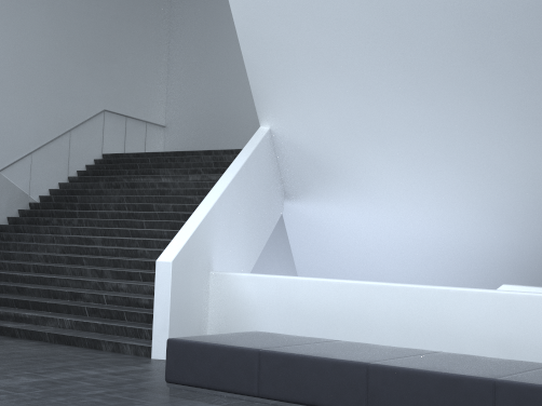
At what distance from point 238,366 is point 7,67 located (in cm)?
1276

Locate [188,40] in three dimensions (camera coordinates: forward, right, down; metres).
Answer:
(26.54, -2.32, -4.55)

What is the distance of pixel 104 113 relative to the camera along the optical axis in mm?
23706

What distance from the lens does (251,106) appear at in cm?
2508

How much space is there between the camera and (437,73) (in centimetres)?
1411

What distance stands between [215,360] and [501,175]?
7402 millimetres

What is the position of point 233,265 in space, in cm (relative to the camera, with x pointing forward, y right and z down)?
(1573, -61, 101)

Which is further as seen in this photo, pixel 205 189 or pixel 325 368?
pixel 205 189

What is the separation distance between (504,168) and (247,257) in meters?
4.63

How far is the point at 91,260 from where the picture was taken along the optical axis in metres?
16.4

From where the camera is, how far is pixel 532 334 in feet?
37.3

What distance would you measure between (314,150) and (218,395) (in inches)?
358

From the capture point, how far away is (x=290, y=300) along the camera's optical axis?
1344 centimetres

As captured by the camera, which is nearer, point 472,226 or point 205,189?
point 472,226

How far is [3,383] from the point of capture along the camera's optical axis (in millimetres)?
9950

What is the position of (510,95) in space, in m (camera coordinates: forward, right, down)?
(13.57, 3.38, -1.52)

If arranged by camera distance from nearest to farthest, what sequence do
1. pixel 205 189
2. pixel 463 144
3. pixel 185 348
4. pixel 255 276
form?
1. pixel 185 348
2. pixel 255 276
3. pixel 463 144
4. pixel 205 189

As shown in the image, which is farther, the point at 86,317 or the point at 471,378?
the point at 86,317

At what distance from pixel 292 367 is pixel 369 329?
4.06 m

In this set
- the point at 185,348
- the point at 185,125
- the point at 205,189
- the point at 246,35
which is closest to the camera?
the point at 185,348

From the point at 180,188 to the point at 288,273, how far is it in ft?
17.6

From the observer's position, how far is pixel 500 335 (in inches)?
457

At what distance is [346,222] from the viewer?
19250 millimetres
